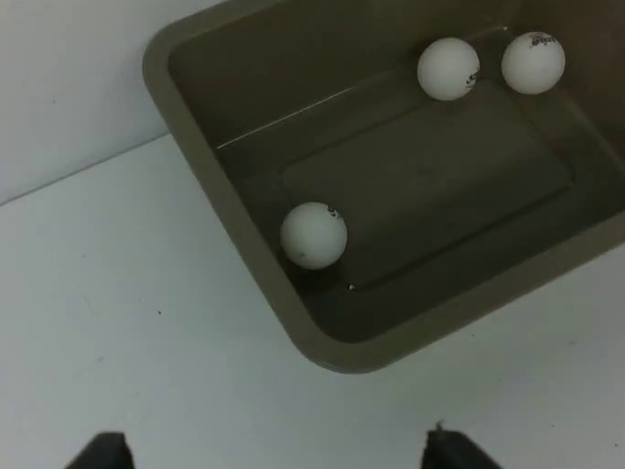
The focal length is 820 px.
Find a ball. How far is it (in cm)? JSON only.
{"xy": [449, 61], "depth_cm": 52.4}
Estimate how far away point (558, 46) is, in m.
0.54
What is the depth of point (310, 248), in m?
0.47
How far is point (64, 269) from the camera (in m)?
0.49
